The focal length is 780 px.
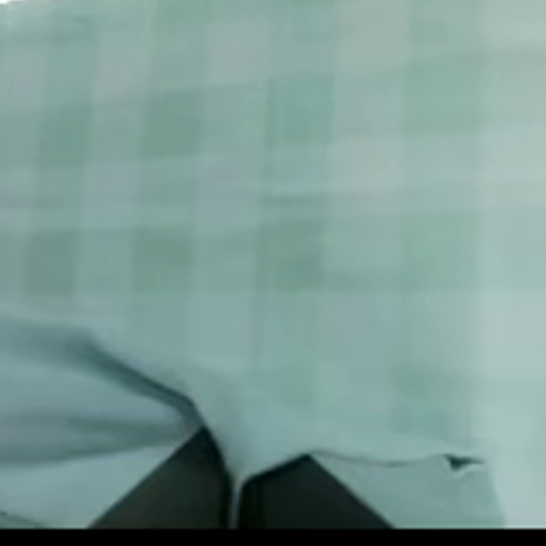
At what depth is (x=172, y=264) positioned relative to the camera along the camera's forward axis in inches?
17.98

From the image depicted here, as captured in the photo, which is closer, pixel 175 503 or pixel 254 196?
pixel 175 503

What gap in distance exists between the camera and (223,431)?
18.0cm

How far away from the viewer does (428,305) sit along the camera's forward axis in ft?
1.300

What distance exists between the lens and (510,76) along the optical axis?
1.322ft

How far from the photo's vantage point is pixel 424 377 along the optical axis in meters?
0.393

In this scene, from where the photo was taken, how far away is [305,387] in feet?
1.360

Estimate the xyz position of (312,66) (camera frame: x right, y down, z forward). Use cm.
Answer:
(2.2, -11.6, 44.3)

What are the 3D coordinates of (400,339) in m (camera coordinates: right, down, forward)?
(0.064, 0.034, 0.398)

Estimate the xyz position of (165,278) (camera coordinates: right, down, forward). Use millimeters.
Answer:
(-63, 3, 457)

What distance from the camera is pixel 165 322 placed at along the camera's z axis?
45.2cm

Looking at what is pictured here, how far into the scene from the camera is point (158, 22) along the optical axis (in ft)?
1.588

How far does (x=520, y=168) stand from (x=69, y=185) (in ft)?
0.894

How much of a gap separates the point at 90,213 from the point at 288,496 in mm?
373

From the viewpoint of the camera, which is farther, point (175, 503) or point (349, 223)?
point (349, 223)

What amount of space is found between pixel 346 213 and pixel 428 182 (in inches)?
1.78

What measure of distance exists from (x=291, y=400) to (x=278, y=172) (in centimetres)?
12.7

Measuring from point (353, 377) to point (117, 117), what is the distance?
8.65 inches

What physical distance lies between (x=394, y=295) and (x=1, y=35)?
0.328 meters

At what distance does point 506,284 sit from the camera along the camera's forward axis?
384 mm

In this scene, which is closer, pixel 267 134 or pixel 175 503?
pixel 175 503
